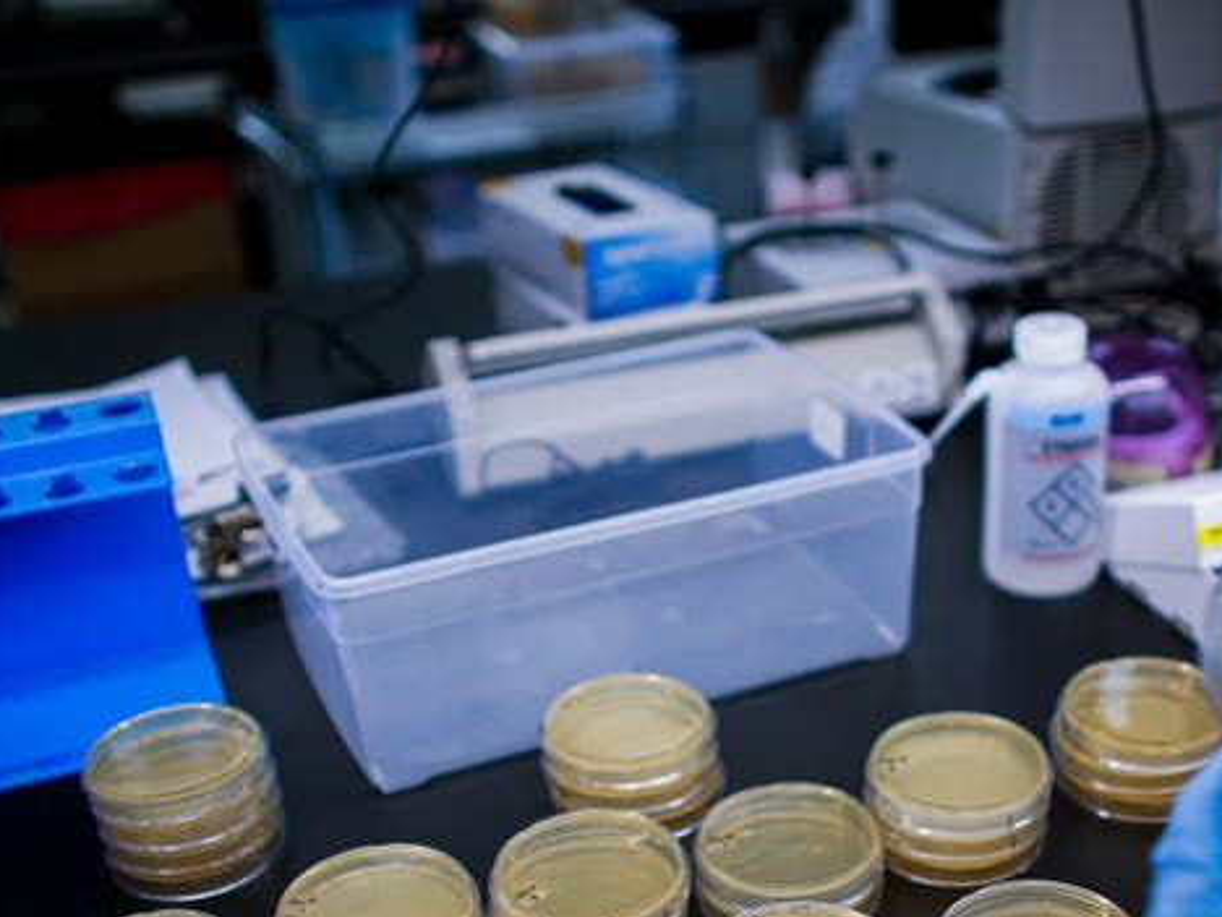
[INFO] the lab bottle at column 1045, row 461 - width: 2.4 inches
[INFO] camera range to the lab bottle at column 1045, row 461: 38.9 inches
